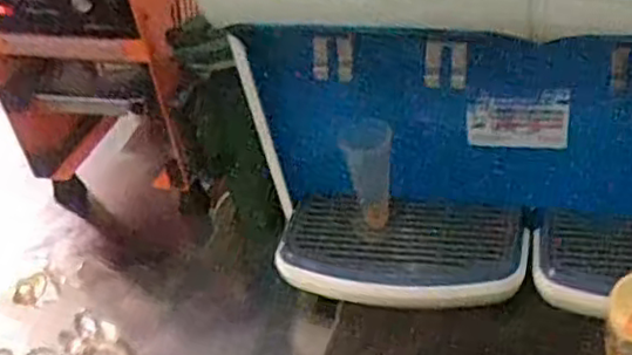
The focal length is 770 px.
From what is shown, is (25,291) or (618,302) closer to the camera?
(618,302)

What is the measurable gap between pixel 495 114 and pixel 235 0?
26.9 centimetres

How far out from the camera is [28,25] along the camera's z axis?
2.828 feet

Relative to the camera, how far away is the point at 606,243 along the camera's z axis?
792 mm

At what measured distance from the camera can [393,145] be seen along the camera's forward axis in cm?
77.3

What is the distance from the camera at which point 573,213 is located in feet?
2.574

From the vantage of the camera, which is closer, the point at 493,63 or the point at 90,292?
the point at 493,63

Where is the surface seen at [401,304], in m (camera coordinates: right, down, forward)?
(0.088, 0.130, 0.783)

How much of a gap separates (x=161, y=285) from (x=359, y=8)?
47.5cm

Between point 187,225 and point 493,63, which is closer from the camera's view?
point 493,63

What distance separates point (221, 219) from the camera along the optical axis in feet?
3.053

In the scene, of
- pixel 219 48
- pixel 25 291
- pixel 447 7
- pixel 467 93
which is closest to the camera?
pixel 447 7

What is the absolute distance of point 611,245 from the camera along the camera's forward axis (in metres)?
0.791

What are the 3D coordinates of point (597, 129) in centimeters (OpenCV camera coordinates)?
(27.4, -4.7, 71.5)

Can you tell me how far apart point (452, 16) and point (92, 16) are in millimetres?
405

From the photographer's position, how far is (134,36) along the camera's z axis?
0.828m

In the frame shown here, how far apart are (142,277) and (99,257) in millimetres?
58

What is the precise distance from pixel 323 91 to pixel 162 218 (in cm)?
31.1

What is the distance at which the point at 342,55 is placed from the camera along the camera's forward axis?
707mm

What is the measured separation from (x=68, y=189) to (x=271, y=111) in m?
0.363

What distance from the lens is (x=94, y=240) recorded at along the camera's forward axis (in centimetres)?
96.1

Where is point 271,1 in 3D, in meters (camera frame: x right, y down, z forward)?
(-0.033, -0.137, 0.611)

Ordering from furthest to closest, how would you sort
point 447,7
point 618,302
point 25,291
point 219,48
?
point 25,291
point 219,48
point 618,302
point 447,7
